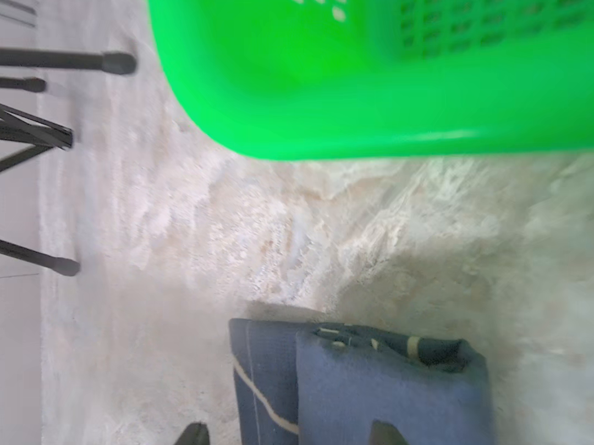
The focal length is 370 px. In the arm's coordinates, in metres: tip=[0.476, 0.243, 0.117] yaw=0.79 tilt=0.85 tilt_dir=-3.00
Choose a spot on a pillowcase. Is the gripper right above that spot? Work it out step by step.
Pillowcase: pixel (394, 393)
Going straight down, the gripper lands at: (422, 354)
Gap right in the image ~ -0.006 m
Gap up in the image ~ -0.013 m
Image right, in the arm's axes = (cos(yaw), sin(yaw)) = (cos(0.79), sin(0.79)) = (0.704, 0.710)
Image up, in the arm's axes = (-sin(yaw), cos(yaw)) = (-0.710, 0.704)
Move = gap right * image right + gap up * image up = -0.006 * (0.704, 0.710) + (-0.013) * (-0.710, 0.704) = (0.005, -0.013) m
Target = tip + move = (0.476, 0.243) + (0.005, -0.013) = (0.481, 0.230) m
Distance to move = sqrt(0.005**2 + (-0.013)**2) = 0.014 m
Lined up (within 0.02 m)? 0.014 < 0.02, so yes
